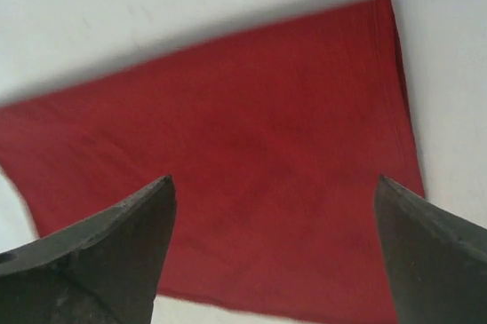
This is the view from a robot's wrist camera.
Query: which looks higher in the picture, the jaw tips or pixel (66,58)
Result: pixel (66,58)
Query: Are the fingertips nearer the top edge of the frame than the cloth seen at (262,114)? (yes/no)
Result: no
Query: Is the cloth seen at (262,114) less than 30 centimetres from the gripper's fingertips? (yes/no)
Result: yes
